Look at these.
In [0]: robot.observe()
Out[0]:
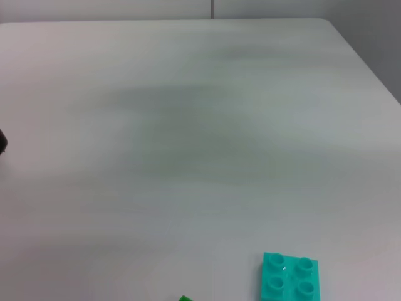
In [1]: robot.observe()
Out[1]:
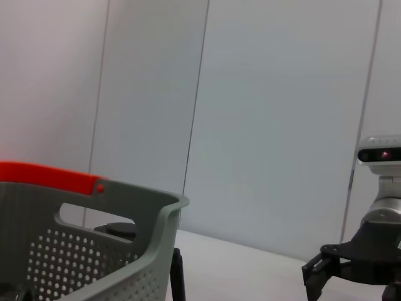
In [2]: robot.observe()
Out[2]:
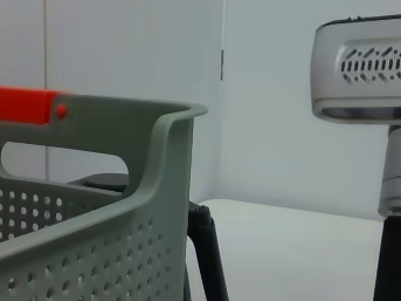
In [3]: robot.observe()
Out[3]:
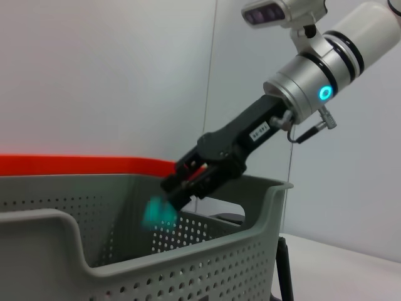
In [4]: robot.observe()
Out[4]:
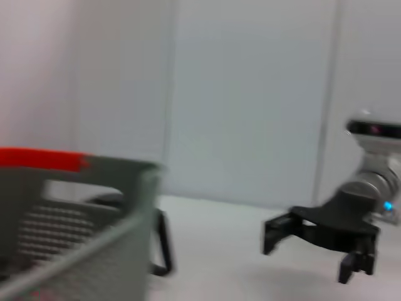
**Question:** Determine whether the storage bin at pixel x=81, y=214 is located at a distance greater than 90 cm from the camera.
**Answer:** No

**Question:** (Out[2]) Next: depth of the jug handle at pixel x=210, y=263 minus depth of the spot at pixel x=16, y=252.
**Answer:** by 25.7 cm

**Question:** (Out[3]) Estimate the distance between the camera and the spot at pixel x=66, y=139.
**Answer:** Depth: 48.0 cm.

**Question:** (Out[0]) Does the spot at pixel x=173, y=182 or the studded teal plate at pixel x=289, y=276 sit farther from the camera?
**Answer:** I'd go with the spot at pixel x=173, y=182.

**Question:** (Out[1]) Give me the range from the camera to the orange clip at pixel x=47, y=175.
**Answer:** The orange clip at pixel x=47, y=175 sits about 45.6 cm away.

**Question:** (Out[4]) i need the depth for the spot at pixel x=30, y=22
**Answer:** I'd estimate 54.0 cm.

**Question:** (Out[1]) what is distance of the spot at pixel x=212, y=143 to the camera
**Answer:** Somewhere near 94.1 cm.

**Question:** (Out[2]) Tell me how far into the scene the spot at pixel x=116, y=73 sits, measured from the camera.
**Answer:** It's roughly 76.8 cm from the lens.

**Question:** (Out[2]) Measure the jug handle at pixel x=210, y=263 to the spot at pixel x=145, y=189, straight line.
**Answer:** That's roughly 18.2 cm.

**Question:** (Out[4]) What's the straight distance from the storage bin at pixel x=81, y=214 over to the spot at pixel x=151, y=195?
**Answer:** Roughly 15.0 cm.

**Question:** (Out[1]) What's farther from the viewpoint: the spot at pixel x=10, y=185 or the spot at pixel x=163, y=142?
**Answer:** The spot at pixel x=163, y=142, by depth.

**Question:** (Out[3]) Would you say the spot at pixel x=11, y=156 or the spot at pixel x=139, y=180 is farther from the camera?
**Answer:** Probably the spot at pixel x=139, y=180.

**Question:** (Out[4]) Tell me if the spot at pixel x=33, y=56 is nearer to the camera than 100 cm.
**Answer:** Yes

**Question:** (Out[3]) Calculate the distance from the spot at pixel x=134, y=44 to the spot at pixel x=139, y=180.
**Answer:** About 19.4 cm.

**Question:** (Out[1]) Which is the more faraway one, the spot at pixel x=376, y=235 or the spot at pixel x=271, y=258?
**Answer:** The spot at pixel x=271, y=258 is more distant.

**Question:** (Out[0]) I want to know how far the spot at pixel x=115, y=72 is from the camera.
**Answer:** About 49.1 cm from the camera.

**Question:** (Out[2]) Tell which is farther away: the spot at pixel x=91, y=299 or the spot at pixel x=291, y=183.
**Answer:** The spot at pixel x=291, y=183 lies farther out.

